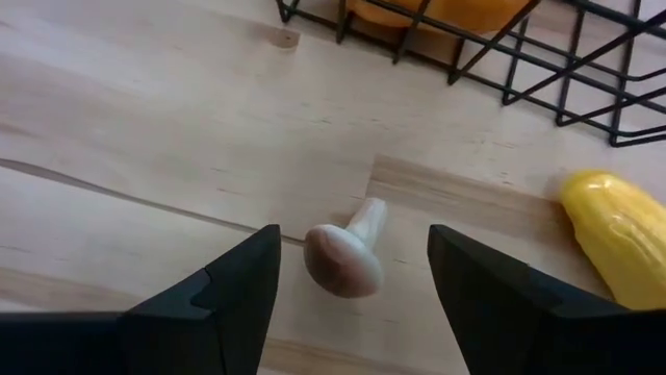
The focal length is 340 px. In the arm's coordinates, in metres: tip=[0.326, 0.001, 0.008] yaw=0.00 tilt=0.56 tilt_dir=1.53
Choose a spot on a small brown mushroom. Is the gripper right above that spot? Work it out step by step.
Small brown mushroom: at (343, 256)
Spot straight below the gripper: (363, 242)
Error right in the picture ≈ -0.007 m
Error up in the picture ≈ -0.005 m
Picture right, in the arm's axes = (cos(yaw), sin(yaw)) = (cos(0.00), sin(0.00)) = (1.000, 0.000)
Picture up, in the arm's axes = (-sin(yaw), cos(yaw)) = (0.000, 1.000)
Move = error right × picture right + error up × picture up = -0.007 × (1.000, 0.000) + (-0.005) × (0.000, 1.000) = (-0.007, -0.005) m
New position = tip + move = (0.326, 0.001) + (-0.007, -0.005) = (0.319, -0.004) m
Distance to move = √((-0.007)² + (-0.005)²) = 0.009 m
Lined up (within 0.02 m)? 0.009 < 0.02, so yes
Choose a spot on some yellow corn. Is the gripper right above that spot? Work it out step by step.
Yellow corn: at (622, 234)
Spot straight below the gripper: (363, 242)
Error right in the picture ≈ 0.092 m
Error up in the picture ≈ 0.003 m
Picture right, in the arm's axes = (cos(yaw), sin(yaw)) = (cos(0.00), sin(0.00)) = (1.000, 0.000)
Picture up, in the arm's axes = (-sin(yaw), cos(yaw)) = (0.000, 1.000)
Move = error right × picture right + error up × picture up = 0.092 × (1.000, 0.000) + 0.003 × (0.000, 1.000) = (0.092, 0.003) m
New position = tip + move = (0.326, 0.001) + (0.092, 0.003) = (0.418, 0.004) m
Distance to move = √(0.092² + 0.003²) = 0.092 m
Lined up (within 0.02 m)? 0.092 ≥ 0.02, so no
